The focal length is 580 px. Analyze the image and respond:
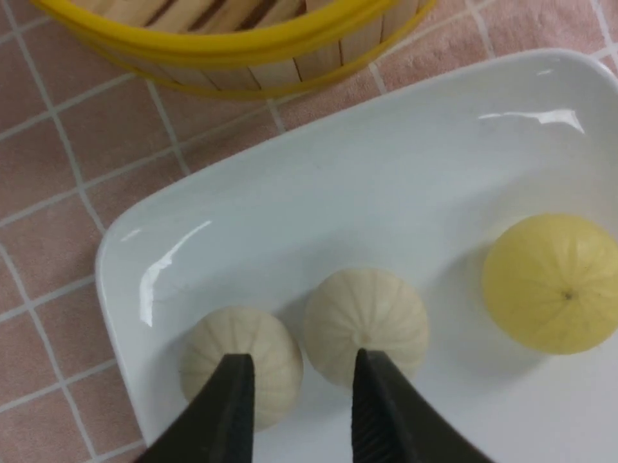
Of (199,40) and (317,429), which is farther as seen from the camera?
(317,429)

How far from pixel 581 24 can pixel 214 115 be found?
0.168 m

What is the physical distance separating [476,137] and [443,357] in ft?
0.323

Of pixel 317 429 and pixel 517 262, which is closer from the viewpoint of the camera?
pixel 517 262

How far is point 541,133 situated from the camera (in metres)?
0.251

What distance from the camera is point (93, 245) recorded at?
27.4 centimetres

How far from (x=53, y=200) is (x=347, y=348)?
159 millimetres

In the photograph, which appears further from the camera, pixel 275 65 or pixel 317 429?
pixel 317 429

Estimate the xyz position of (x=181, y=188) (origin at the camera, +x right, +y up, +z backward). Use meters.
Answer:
(-0.055, 0.019, -0.250)

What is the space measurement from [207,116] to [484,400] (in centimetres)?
18.0

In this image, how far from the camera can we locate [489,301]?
0.740ft

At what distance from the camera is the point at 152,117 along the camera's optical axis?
270mm

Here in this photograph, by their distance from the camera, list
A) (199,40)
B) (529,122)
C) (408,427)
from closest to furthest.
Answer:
(408,427)
(199,40)
(529,122)

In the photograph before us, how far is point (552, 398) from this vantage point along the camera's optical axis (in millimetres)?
261

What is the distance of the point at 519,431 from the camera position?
0.263 meters

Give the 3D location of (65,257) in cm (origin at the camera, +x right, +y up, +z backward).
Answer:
(-11.7, -1.2, -27.5)

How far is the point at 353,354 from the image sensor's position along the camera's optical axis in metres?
0.218

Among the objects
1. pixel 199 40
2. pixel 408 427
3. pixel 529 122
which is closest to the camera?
pixel 408 427

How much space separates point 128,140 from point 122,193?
0.025 m

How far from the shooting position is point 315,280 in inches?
10.35

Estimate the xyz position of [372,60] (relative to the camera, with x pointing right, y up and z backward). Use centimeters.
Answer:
(2.7, 7.4, -25.5)

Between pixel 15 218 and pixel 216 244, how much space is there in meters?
0.101

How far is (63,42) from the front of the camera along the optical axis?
0.888 ft
